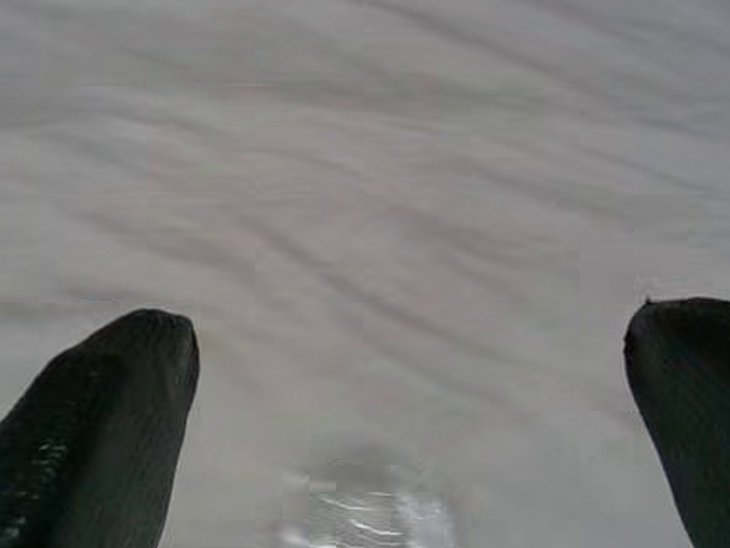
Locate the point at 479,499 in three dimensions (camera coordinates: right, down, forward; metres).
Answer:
(0.050, 0.099, 0.299)

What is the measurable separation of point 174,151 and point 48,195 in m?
0.085

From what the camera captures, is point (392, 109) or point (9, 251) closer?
point (9, 251)

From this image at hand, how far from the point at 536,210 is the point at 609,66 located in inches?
6.95

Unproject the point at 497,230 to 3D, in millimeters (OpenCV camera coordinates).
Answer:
(80, -26, 414)

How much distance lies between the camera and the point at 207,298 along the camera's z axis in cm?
37.7

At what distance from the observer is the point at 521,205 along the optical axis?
428 millimetres

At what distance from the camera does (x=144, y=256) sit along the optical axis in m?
0.398

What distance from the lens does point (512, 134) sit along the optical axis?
47.1 centimetres

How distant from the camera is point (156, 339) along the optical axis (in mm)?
87

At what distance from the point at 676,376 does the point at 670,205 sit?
0.375m

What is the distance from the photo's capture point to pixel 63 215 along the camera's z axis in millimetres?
419

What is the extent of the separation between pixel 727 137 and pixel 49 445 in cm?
50.4

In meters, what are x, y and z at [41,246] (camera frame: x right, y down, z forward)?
(-0.192, -0.017, 0.402)

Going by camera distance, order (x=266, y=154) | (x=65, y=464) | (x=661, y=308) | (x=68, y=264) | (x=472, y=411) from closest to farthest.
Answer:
(x=65, y=464) → (x=661, y=308) → (x=472, y=411) → (x=68, y=264) → (x=266, y=154)

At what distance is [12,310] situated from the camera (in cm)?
36.9

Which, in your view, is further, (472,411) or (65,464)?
(472,411)

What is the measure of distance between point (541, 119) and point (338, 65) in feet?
0.525

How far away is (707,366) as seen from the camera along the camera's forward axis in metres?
0.081

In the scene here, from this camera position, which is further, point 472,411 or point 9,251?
point 9,251

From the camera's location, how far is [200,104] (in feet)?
1.614

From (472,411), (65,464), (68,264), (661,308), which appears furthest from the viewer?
(68,264)

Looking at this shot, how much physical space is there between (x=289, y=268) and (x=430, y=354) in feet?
0.319
